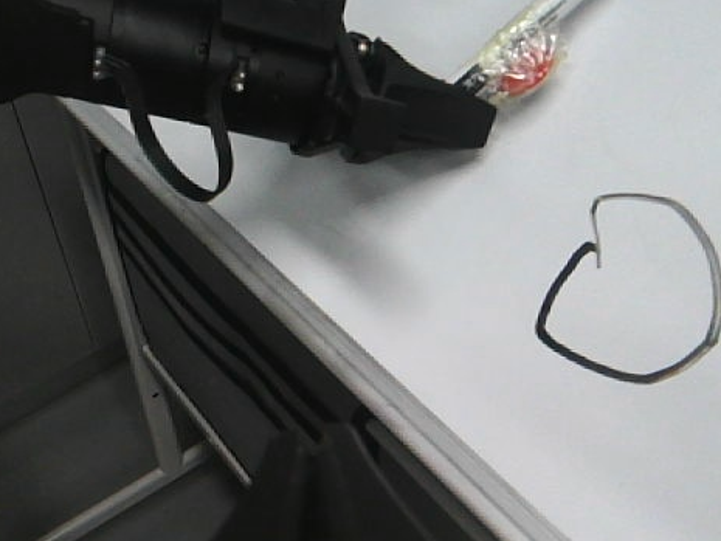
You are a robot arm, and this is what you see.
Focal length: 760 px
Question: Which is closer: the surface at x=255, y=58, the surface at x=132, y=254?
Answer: surface at x=255, y=58

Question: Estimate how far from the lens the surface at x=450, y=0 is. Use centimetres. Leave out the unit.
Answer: 42.0

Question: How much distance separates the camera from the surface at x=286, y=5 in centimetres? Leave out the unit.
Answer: 31.7

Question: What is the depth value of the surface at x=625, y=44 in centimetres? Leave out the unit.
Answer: 36.5

